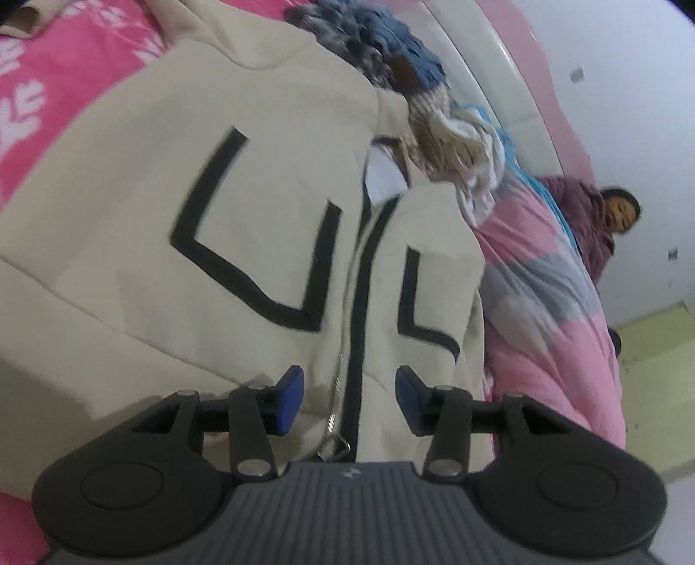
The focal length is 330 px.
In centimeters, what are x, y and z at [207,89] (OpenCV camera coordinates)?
(-10.1, -15.2, 18.3)

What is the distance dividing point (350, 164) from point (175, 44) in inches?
8.61

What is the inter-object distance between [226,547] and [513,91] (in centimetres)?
144.4

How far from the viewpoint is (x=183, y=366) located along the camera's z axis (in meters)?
0.137

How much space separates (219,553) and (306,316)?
180mm

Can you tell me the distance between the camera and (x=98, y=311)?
110 millimetres

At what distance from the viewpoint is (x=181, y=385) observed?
0.133m

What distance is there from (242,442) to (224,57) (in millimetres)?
268

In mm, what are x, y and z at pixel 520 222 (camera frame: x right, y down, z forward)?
(337, -150, 556)

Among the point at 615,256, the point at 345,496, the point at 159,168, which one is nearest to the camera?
the point at 345,496

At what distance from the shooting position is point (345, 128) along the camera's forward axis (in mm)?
336

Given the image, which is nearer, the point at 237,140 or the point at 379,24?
the point at 237,140

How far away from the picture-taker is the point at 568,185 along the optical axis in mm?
952

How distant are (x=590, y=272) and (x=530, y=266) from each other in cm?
81.1

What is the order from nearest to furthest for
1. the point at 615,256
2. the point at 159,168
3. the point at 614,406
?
the point at 159,168 → the point at 614,406 → the point at 615,256

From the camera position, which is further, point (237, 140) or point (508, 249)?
point (508, 249)

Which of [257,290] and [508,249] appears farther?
[508,249]

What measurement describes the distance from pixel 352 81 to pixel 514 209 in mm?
410

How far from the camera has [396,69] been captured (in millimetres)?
429

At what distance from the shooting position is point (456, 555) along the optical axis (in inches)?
1.45

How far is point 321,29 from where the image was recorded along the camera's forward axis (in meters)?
0.328

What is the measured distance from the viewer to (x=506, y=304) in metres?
0.521

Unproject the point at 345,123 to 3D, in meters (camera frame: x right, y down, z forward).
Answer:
(-0.001, -0.204, 0.339)
